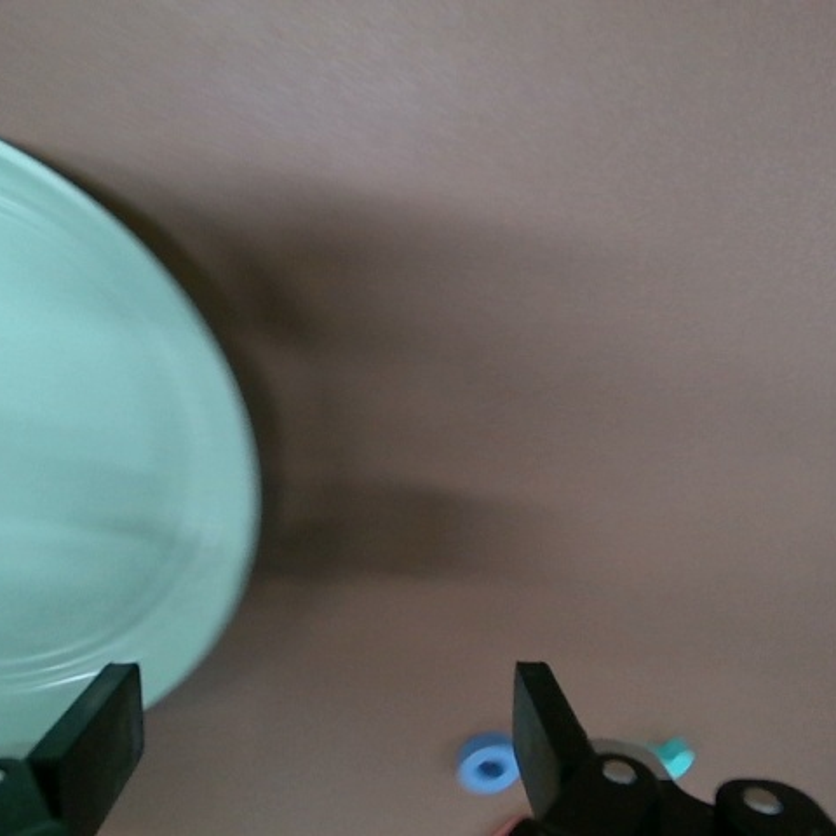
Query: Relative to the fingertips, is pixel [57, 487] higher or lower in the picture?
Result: higher
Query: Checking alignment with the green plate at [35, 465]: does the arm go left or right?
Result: left
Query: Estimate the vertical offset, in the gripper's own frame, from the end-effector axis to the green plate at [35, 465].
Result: up by 0.046 meters
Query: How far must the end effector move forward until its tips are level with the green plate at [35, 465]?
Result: approx. 0.044 meters
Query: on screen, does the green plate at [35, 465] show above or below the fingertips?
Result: above
